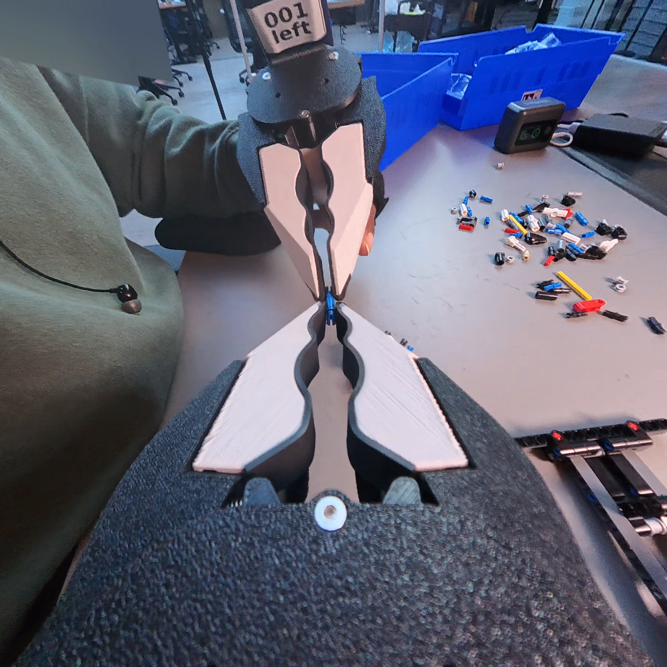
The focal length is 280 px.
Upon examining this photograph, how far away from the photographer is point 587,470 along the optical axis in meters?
0.166

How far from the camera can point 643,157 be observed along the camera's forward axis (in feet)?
1.371

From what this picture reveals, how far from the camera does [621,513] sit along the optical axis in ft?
0.494

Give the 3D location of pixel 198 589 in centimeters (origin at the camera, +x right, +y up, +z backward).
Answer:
(-2.1, -3.9, -4.3)

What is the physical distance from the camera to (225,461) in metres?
0.064

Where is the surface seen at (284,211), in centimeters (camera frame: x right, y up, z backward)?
(-2.8, 6.9, -15.9)

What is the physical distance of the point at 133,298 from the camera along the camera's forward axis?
0.211 meters

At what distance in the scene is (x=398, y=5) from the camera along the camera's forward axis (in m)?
1.773

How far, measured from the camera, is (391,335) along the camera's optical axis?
9.91 inches

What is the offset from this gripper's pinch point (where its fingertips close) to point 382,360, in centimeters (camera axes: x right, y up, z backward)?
(1.7, -2.4, 5.7)

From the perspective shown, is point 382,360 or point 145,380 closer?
point 382,360

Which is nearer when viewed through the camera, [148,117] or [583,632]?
[583,632]

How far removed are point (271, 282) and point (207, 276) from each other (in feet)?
0.259

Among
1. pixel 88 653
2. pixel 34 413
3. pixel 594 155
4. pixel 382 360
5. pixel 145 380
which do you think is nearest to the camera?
pixel 88 653

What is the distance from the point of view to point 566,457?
0.173 m

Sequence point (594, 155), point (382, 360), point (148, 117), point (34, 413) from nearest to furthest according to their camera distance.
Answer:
point (382, 360) < point (34, 413) < point (148, 117) < point (594, 155)

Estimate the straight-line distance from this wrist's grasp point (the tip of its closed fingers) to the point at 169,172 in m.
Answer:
0.280

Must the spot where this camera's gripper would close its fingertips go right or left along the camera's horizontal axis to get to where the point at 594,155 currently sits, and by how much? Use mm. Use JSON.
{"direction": "right", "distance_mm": 406}

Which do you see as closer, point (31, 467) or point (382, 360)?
point (382, 360)

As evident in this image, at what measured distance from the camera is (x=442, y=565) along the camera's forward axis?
4.5 cm

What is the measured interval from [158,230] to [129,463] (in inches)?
11.51

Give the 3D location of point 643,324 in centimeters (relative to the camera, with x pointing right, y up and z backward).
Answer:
(26.4, 0.7, -23.8)

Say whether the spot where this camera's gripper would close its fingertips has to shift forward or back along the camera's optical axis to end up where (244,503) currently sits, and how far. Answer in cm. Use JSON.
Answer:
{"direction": "back", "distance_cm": 9.4}

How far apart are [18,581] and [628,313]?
463mm

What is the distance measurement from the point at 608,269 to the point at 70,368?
1.473 feet

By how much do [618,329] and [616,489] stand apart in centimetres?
14.5

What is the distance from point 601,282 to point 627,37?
5.829 m
